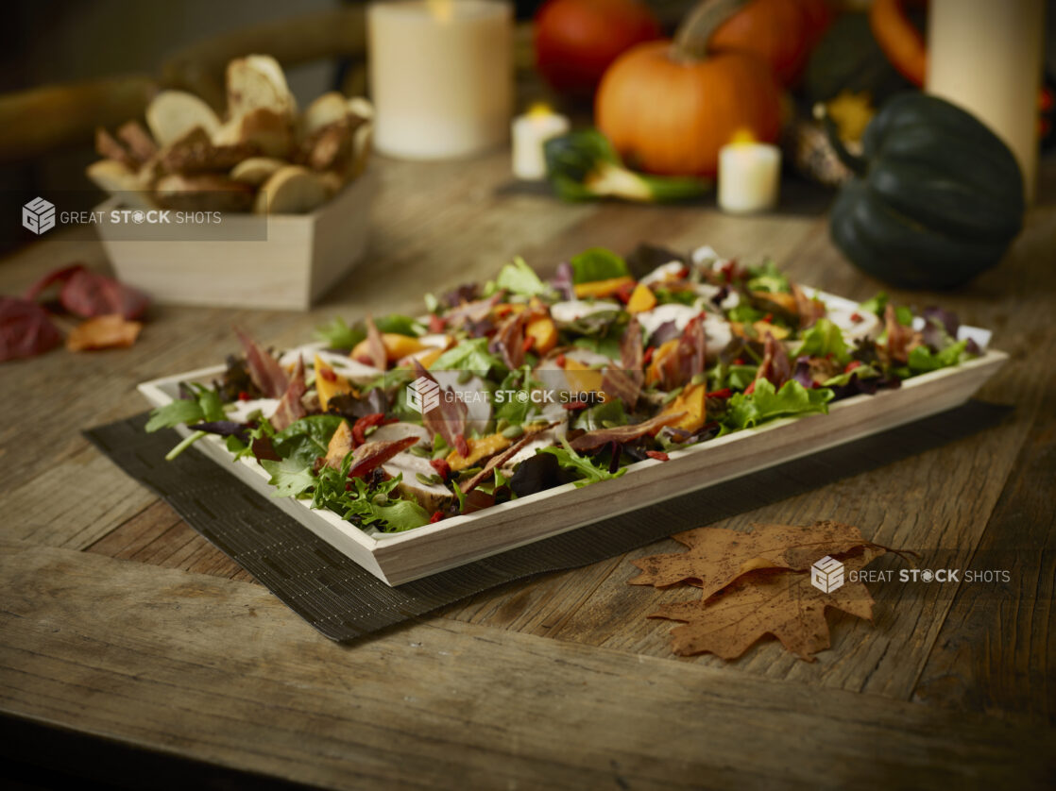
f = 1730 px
The black placemat has a depth from the camera of 0.757m.
The scene depth at the small tea light candle at (749, 176) is 1.295m.
The distance between the lens and the green acorn squash at (927, 196) is 1.069m.
Between pixel (194, 668) and pixel (209, 382), the one that lies farther from the camera is pixel (209, 382).
The wooden serving tray at (614, 492) sits 0.803m from the camera.
The picture puts pixel (912, 674) at a depth of 0.717m.
